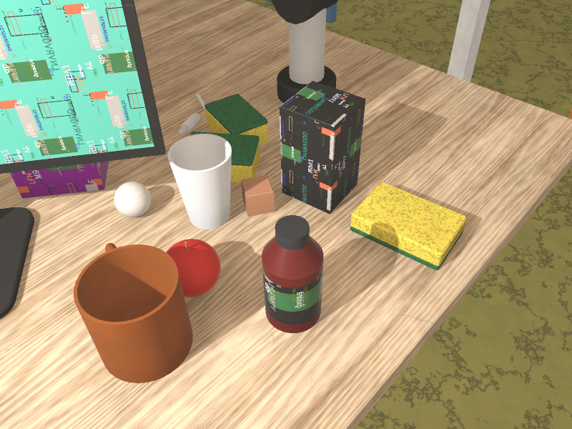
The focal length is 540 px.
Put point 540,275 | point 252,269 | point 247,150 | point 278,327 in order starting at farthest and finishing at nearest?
1. point 540,275
2. point 247,150
3. point 252,269
4. point 278,327

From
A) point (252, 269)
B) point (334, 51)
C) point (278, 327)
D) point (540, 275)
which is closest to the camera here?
point (278, 327)

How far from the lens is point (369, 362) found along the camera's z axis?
504mm

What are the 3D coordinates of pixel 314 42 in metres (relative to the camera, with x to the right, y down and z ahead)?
(0.041, -0.244, 0.761)

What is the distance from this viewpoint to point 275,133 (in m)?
0.775

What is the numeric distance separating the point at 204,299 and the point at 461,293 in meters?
0.273

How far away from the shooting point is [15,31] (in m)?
0.429

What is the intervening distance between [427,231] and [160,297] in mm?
293

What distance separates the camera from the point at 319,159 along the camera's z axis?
603 millimetres

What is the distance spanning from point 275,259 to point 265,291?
5.0cm

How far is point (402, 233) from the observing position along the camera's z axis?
23.16 inches

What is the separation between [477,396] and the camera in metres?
1.233

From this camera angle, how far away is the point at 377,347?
0.516 metres

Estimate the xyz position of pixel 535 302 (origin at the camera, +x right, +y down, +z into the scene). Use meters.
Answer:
(0.662, 0.232, 1.422)

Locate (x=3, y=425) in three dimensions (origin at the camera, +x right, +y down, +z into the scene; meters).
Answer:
(-0.245, 0.183, 0.466)

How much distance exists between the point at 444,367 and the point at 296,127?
2.987 ft

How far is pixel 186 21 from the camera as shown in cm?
105.2

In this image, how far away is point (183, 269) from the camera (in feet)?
1.726

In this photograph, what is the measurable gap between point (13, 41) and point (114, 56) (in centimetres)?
7.8

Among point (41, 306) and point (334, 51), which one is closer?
point (41, 306)

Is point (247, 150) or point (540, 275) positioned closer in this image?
point (247, 150)

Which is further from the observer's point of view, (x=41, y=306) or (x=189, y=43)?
(x=189, y=43)

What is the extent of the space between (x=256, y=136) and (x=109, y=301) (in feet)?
0.974
